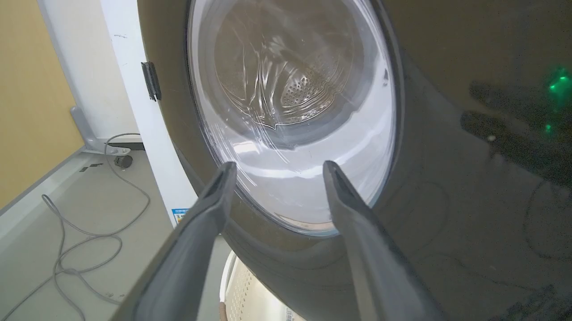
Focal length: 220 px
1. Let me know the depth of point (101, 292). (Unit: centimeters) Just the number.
51
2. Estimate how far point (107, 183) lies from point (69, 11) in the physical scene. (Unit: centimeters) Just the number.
65
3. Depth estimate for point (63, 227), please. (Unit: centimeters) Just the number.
67
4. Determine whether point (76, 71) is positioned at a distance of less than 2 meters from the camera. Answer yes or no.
yes
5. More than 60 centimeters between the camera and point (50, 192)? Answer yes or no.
yes
